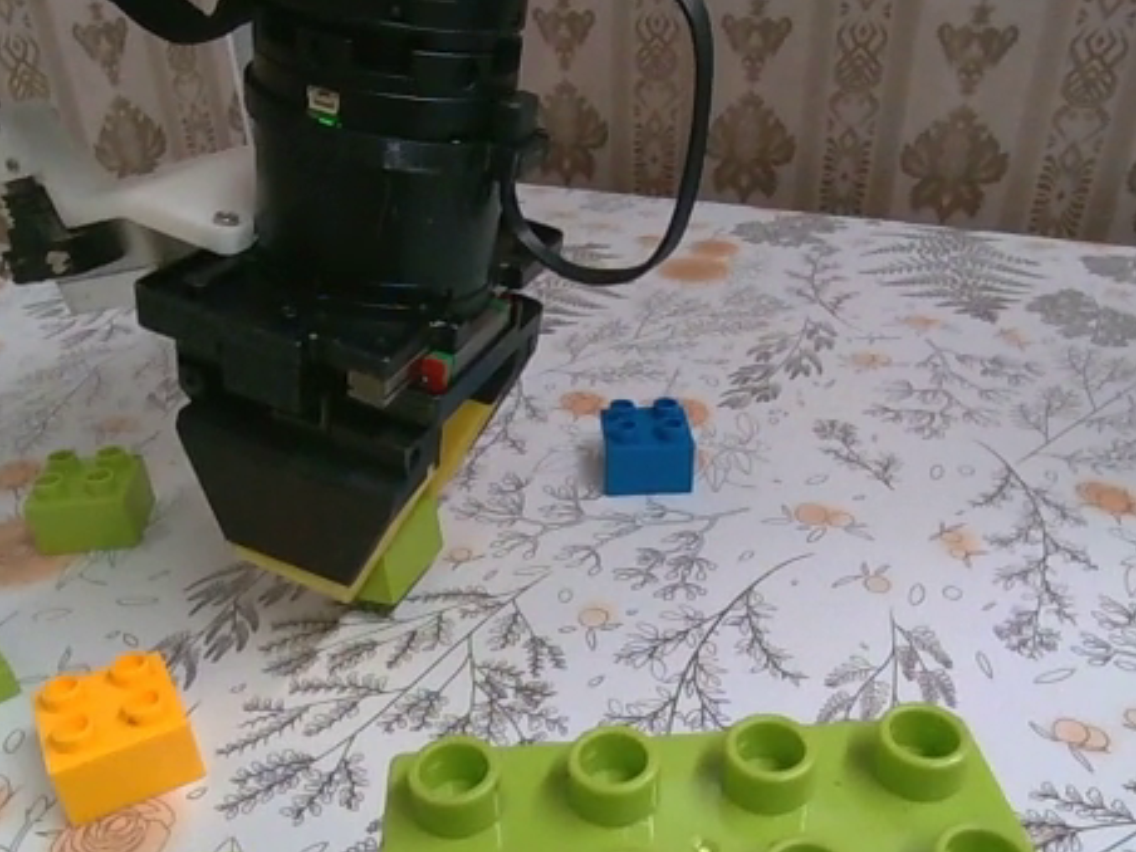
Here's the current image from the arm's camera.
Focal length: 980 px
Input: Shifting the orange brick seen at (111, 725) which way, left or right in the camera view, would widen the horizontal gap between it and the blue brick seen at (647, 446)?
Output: left
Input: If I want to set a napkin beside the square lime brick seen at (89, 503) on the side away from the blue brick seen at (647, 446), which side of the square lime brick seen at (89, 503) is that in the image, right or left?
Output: left
